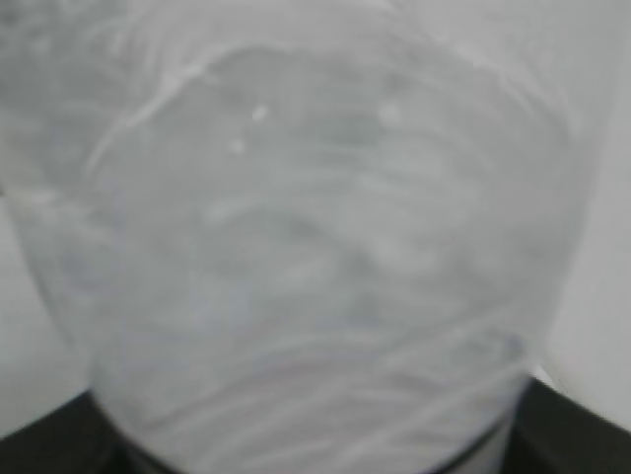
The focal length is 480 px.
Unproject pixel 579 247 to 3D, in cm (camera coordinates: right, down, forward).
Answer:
(22.1, 2.3, 41.2)

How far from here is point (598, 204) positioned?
39.6 cm

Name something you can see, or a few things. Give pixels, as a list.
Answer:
- bottle (315, 257)

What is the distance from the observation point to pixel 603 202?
1.287 feet

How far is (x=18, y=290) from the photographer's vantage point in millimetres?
331

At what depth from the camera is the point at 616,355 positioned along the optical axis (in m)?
0.394

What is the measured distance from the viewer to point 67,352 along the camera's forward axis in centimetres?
30.8

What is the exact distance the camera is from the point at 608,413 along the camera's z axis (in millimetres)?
403

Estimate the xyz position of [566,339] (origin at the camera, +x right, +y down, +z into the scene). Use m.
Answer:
(0.222, 0.107, 0.435)

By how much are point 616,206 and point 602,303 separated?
0.081m

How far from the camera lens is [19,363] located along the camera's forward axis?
0.293m

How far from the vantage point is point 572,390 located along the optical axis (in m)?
0.432
